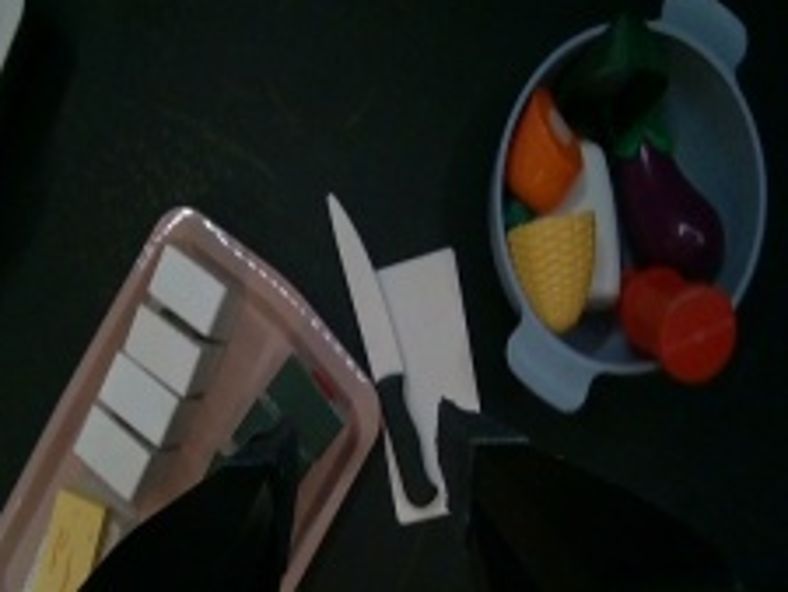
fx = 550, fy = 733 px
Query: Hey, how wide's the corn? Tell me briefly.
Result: It measures about 30 millimeters.
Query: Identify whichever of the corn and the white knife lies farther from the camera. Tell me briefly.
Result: My answer is the white knife.
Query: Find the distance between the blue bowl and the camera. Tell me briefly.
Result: The blue bowl sits about 244 millimeters away.
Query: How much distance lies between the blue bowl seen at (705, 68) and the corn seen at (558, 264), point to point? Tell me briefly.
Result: They're about 98 millimeters apart.
